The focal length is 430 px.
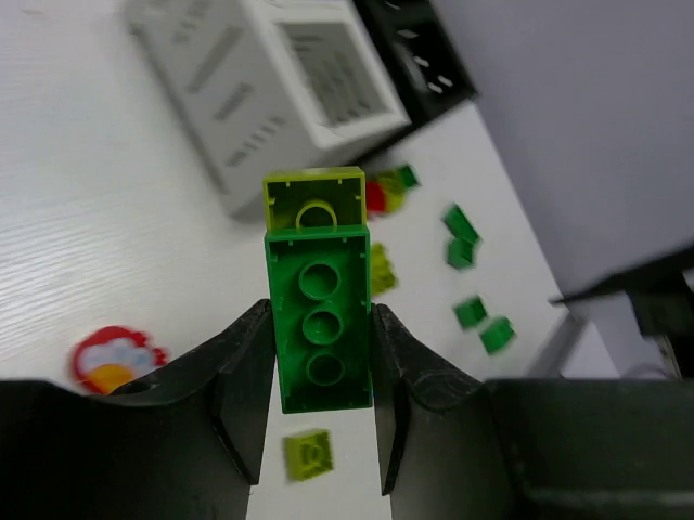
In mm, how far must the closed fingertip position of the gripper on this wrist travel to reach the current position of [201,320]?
190

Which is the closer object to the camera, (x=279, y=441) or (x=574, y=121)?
(x=279, y=441)

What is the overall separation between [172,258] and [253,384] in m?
0.227

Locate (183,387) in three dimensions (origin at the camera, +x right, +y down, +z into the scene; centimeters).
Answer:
(-2.7, 2.2, 7.5)

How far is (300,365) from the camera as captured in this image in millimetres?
141

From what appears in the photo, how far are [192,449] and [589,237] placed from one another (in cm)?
82.4

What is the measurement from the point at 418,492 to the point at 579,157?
797 millimetres

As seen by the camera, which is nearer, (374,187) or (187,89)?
(187,89)

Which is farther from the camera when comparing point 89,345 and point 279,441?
point 279,441

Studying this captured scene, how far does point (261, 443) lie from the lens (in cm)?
11.8

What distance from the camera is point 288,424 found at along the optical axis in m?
0.339

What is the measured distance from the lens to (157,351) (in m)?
0.288

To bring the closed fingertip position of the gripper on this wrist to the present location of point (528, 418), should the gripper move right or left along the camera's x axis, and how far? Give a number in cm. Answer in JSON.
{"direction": "right", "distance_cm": 2.0}

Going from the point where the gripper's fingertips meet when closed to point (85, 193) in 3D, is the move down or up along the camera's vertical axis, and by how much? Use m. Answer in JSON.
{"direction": "up", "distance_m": 0.064}

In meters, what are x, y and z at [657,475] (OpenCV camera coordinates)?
(0.022, 0.015, 0.029)

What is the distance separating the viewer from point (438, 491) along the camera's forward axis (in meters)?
0.059

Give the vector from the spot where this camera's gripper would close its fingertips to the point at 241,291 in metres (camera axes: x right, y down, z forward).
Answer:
(-0.071, 0.005, 0.186)

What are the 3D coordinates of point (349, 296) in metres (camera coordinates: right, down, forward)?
(0.003, 0.010, 0.138)

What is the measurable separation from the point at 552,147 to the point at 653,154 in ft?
0.494

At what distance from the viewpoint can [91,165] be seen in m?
0.284

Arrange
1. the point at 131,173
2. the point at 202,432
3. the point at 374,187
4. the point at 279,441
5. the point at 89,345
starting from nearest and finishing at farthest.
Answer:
the point at 202,432 → the point at 89,345 → the point at 131,173 → the point at 279,441 → the point at 374,187

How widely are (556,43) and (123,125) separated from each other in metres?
0.711

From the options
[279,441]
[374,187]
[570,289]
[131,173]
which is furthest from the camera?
[570,289]

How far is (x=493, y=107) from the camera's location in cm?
77.8

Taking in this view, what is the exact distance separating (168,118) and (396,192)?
9.50 inches

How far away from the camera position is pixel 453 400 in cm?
6.7

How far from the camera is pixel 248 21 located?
28.2 centimetres
